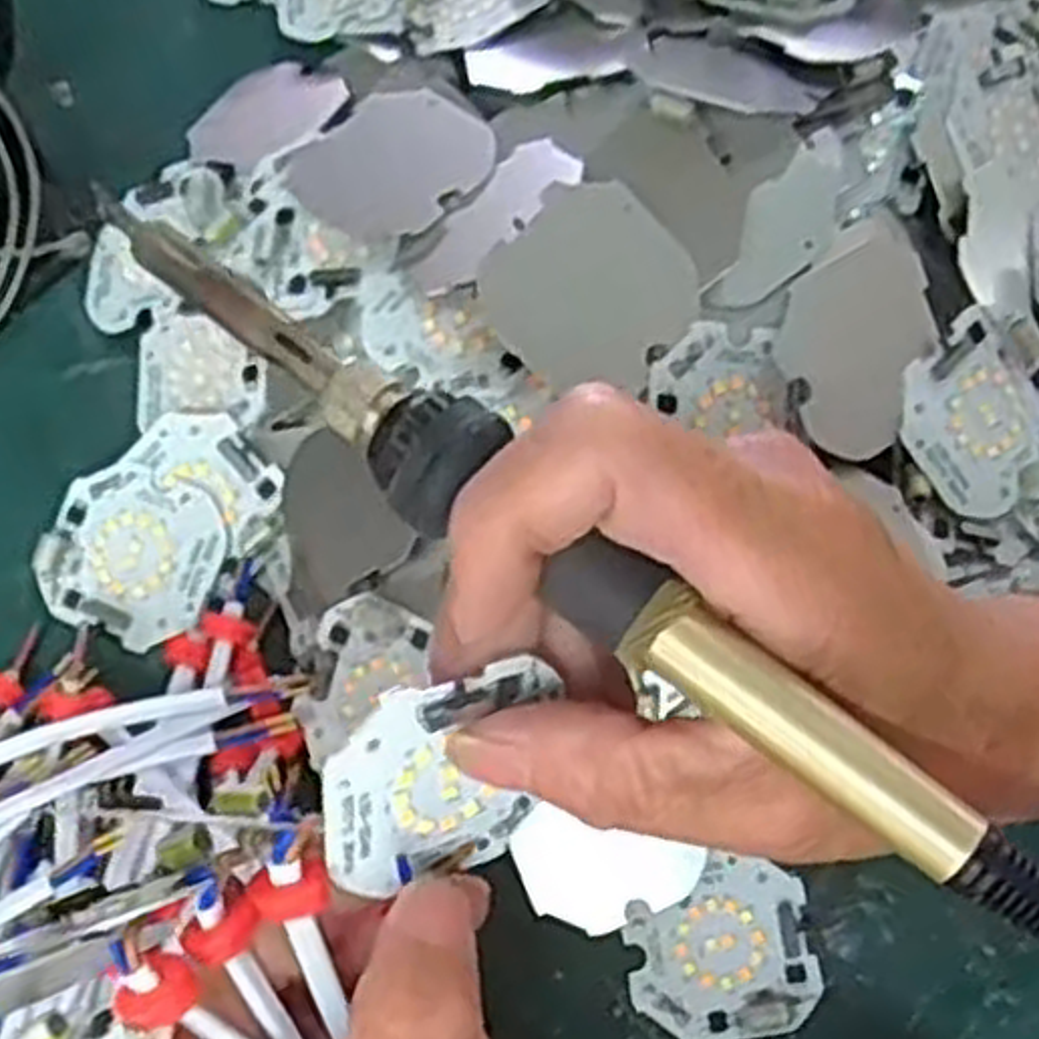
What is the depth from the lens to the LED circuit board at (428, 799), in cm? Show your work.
Edges: (547, 663), (341, 889)
Real size parallel to the image plane ≈ 5.5 cm
Size in the image = √((547 − 341)² + (889 − 663)²) = 306 px
Focal length ≈ 1300 px
Depth = focal length × real size ÷ size in the image = 1300 × 5.5 ÷ 306 = 23.4 cm
